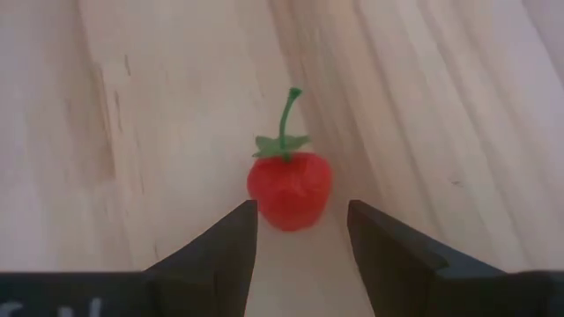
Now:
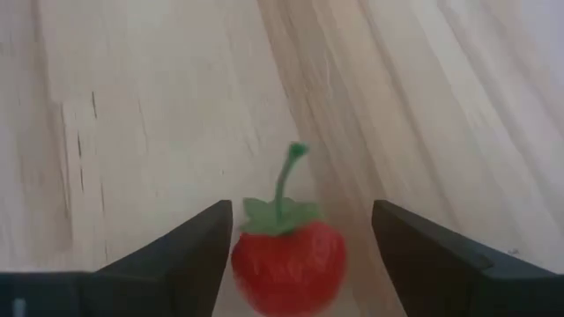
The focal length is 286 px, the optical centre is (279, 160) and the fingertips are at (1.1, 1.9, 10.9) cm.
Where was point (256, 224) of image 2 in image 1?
[265, 152]
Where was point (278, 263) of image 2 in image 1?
[282, 180]
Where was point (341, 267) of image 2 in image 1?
[328, 186]
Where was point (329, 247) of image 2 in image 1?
[319, 172]
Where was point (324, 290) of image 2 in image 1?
[316, 203]
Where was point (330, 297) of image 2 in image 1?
[321, 208]
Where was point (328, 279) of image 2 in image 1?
[318, 195]
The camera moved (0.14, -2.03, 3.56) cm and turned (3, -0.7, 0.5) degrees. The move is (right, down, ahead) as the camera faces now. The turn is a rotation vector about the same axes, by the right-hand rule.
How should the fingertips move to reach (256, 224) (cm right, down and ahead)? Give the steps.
Match in image 1: (265, 152)
Lens distortion: small
Without the rotation = (265, 152) rotated by (-3, 0.7, -0.5) degrees = (268, 167)
Parallax in y = 167 − 224 = -57 px
Pixels from centre = 167 − 160 = 7 px
Depth = (focal length × move down − pixels from centre × move ahead) / parallax = (286 × (-2.03) − 7 × 3.56) / (-57) = (-580.58 − 24.92) / (-57) = -605.5 / (-57) = 10.6 cm
Right of the camera = (x − centre x) × depth / focal length = (256 − 279) × 10.6 / 286 = -0.9 cm
Down from the camera = (y − centre y) × depth / focal length = (224 − 160) × 10.6 / 286 = 2.4 cm
Offset = (right, down, depth) − fingertips = (-0.9, 2.4, 10.6) − (1.1, 1.9, 10.9) = (-2.0, 0.5, -0.3) cm
Would the fingertips close on that exact spot? yes
